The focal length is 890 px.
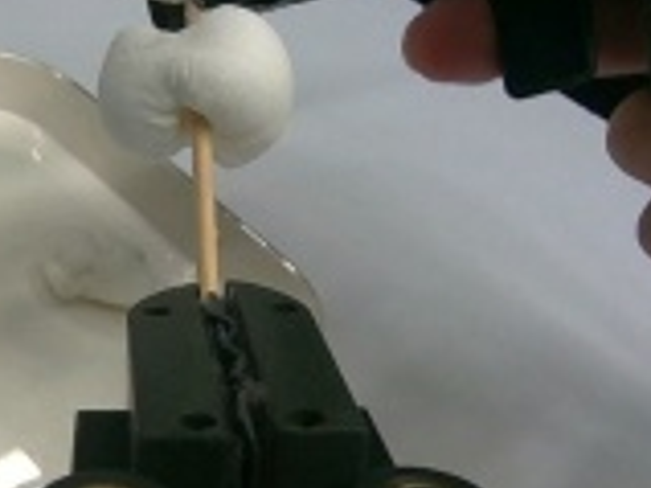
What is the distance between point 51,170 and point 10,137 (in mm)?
19

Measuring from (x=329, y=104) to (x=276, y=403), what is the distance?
0.336 metres

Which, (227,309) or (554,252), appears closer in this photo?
(227,309)

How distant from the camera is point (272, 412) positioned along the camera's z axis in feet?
0.263

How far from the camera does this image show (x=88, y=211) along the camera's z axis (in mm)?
263

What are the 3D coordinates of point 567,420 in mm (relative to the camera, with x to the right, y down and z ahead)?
(74, 56, 298)

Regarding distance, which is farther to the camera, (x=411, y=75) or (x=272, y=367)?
(x=411, y=75)

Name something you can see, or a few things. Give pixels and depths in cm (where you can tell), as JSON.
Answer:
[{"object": "white marshmallow", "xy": [194, 84], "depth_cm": 13.0}, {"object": "thin wooden skewer", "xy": [202, 219]}]

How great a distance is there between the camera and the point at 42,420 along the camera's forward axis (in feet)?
0.631

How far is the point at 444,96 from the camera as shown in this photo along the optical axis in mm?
480

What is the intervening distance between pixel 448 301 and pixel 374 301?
3.4cm

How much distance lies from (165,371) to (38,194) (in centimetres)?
18.5

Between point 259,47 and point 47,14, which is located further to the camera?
point 47,14

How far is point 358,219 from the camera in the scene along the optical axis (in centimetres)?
33.9

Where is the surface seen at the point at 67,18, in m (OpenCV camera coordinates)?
(-0.106, -0.093, 0.362)

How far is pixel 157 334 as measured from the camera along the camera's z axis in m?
0.097

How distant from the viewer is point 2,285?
0.723ft

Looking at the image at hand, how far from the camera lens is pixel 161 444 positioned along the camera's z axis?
76mm
